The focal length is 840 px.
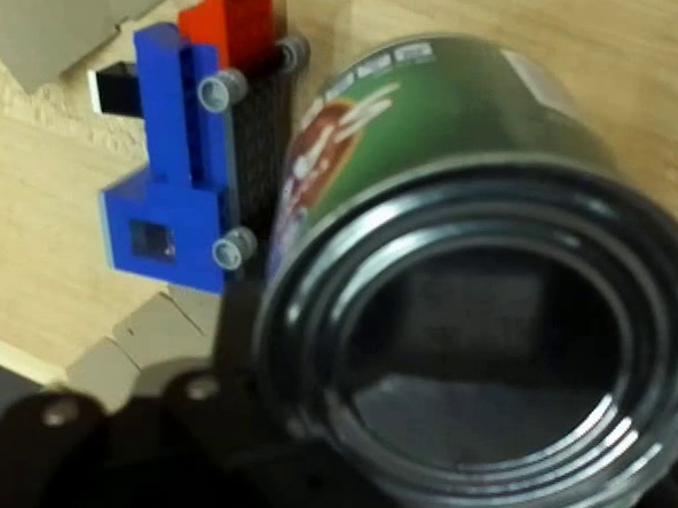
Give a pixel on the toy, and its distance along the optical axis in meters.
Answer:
(179, 168), 0.277 meters

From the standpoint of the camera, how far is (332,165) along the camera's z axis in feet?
0.451

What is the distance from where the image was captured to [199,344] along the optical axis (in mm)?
380

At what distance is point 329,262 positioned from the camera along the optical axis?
0.401 ft

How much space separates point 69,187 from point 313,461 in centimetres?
29.9

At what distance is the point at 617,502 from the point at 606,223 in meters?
0.046

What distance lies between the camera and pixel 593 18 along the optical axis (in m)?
0.263

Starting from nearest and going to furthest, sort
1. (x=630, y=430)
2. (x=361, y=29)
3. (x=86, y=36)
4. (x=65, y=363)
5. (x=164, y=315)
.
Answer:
(x=630, y=430) < (x=361, y=29) < (x=86, y=36) < (x=164, y=315) < (x=65, y=363)

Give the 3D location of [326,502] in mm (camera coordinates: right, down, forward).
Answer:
(-1, 26, 90)

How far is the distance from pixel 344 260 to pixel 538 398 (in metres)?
0.038

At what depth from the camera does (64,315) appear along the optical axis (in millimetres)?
405

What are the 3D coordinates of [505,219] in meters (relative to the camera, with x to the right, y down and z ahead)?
(0.023, -0.005, 0.120)

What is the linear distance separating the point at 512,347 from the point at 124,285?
0.922 feet

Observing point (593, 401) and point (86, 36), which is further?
point (86, 36)

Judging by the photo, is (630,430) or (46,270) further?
(46,270)

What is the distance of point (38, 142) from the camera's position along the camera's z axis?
361mm

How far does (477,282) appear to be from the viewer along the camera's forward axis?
12.6cm

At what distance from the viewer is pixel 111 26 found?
31.5 centimetres
